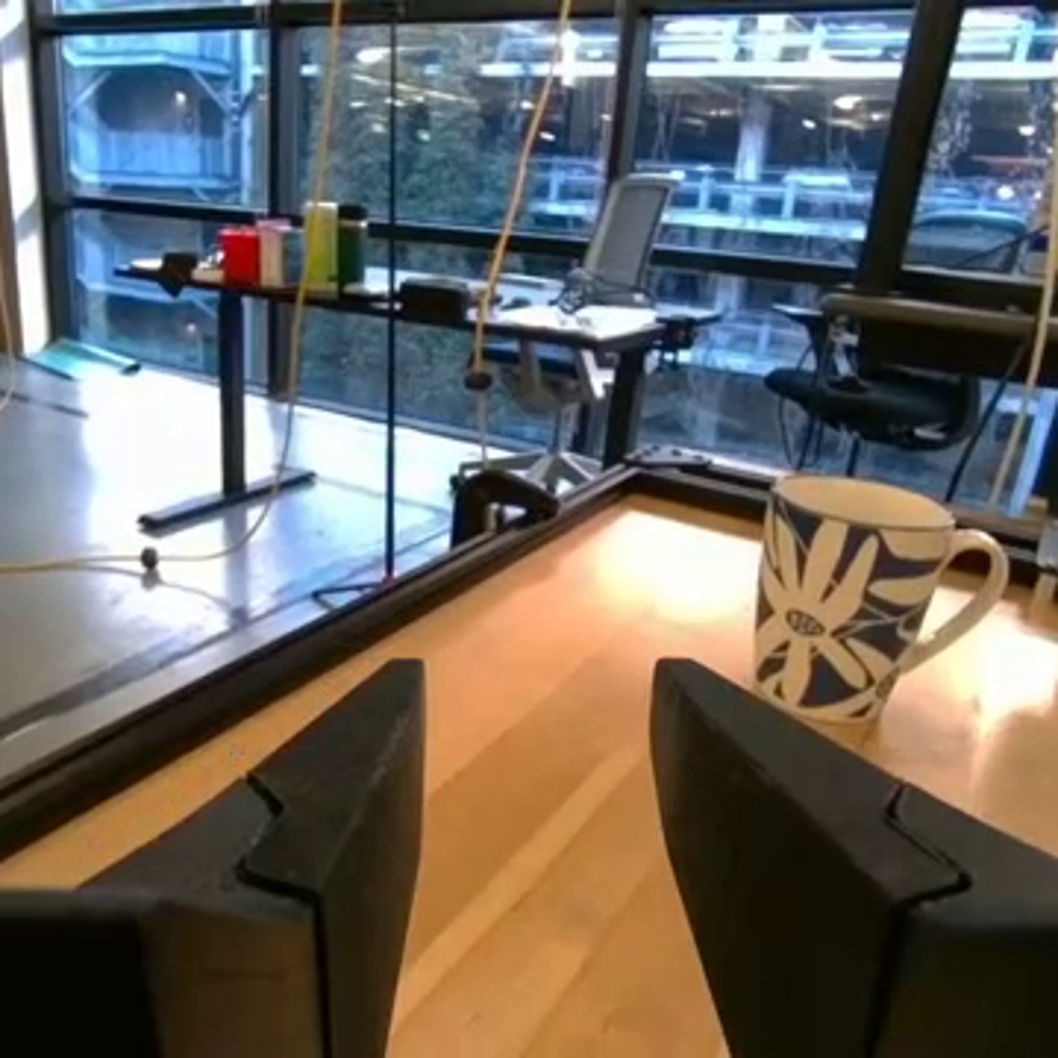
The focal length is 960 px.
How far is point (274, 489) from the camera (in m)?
3.214
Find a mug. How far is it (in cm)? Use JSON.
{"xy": [865, 542], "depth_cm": 43.8}
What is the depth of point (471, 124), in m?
3.373
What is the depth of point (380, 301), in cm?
226.6
